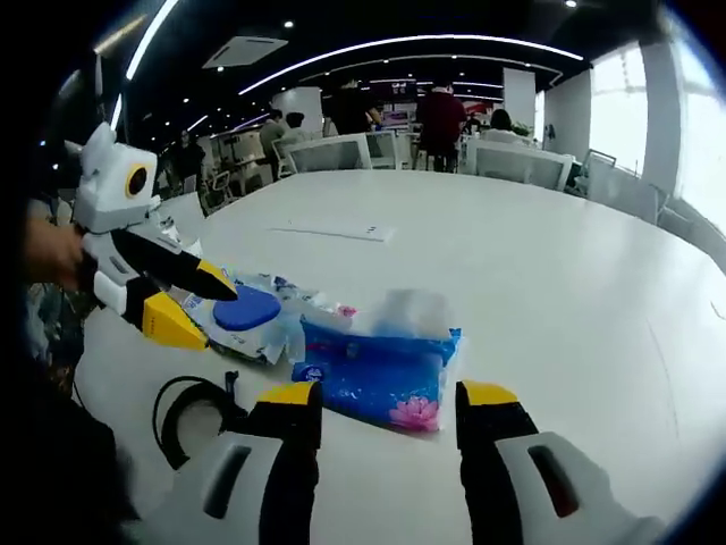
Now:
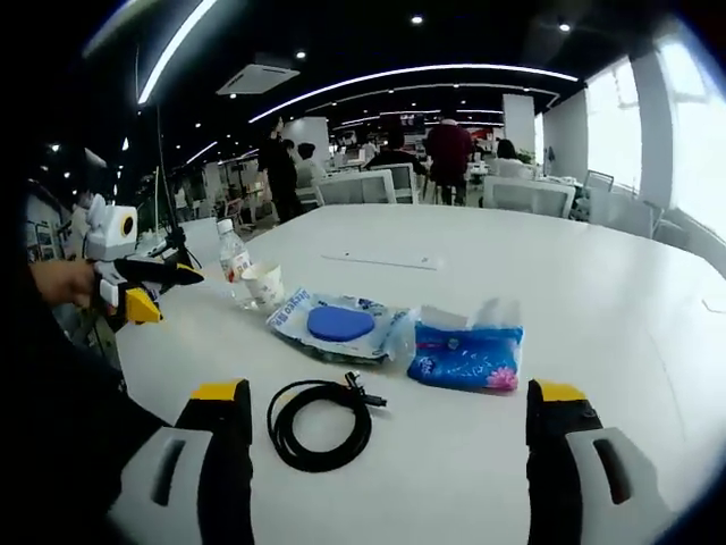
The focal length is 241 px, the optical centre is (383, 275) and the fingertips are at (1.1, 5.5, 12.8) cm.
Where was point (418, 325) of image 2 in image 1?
[302, 320]
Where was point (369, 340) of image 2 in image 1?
[263, 331]
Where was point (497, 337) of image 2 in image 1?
[412, 351]
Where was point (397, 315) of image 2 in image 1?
[302, 299]
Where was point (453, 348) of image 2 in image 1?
[351, 355]
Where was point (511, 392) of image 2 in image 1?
[428, 434]
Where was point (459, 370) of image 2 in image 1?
[355, 391]
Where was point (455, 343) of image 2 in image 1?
[354, 349]
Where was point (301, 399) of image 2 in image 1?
[184, 399]
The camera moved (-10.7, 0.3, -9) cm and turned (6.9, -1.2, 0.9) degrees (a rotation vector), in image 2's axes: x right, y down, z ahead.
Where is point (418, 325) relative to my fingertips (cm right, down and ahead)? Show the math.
Match in image 1: (302, 320)
Lens distortion: small
With the camera's turn undone = (302, 320) rotated by (-6.9, 1.2, -0.9) degrees = (306, 352)
Parallax in x = 306 − 418 = -112 px
Pixels from centre = 306 − 383 = -77 px
Depth = (focal length × move right − pixels from centre × move ahead) ÷ parallax = (241 × (-10.7) − (-77) × (-9)) ÷ (-112) = (-2578.7 − 693) ÷ (-112) = -3271.7 ÷ (-112) = 29.2 cm
Right of the camera ≈ 4.3 cm
Down from the camera ≈ 6.2 cm
From the fingertips = (right, down, depth) − fingertips = (4.3, 6.2, 29.2) − (1.1, 5.5, 12.8) = (3.2, 0.7, 16.4) cm
Is that point where the fingertips would close? no
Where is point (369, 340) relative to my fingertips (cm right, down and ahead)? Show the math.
Match in image 1: (263, 331)
Lens distortion: too large to triangulate
Depth ≈ 32.8 cm
Right of the camera ≈ -2.0 cm
Down from the camera ≈ 9.0 cm
From the fingertips = (right, down, depth) − fingertips = (-2.0, 9.0, 32.8) − (1.1, 5.5, 12.8) = (-3.1, 3.5, 20.0) cm
Is that point where the fingertips would close? no
